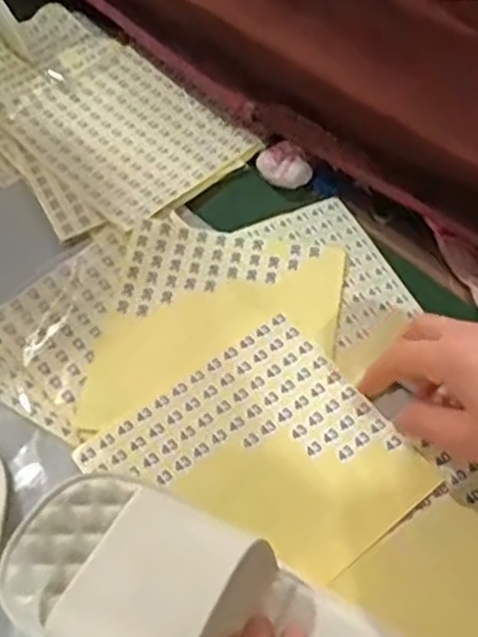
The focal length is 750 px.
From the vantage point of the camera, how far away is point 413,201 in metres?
0.517

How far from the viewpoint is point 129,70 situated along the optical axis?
0.657 meters

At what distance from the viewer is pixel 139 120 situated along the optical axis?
2.057 ft

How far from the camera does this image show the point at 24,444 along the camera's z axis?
1.568ft

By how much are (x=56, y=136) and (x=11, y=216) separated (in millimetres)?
83

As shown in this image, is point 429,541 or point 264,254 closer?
point 429,541

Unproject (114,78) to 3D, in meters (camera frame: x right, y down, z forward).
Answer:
(-0.110, -0.213, 0.653)

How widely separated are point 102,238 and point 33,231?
0.185ft

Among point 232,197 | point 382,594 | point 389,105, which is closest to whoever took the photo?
point 382,594

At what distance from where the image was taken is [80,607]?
37.6 centimetres

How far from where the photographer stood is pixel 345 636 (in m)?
0.405

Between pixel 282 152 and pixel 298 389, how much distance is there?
8.24 inches

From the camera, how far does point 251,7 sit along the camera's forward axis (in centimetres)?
56.1

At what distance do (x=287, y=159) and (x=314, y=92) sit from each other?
0.057 m

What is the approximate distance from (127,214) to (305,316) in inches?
6.26

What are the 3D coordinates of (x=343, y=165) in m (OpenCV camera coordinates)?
(0.077, -0.113, 0.545)

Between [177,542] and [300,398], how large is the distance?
5.60 inches

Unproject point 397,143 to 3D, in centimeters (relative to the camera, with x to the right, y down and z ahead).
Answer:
(11.0, -12.3, 51.3)

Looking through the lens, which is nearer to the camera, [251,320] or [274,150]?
[251,320]

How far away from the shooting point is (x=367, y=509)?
452mm

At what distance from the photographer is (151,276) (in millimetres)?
540

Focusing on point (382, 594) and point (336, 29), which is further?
point (336, 29)

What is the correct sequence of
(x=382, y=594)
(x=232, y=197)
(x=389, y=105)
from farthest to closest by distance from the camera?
(x=232, y=197)
(x=389, y=105)
(x=382, y=594)
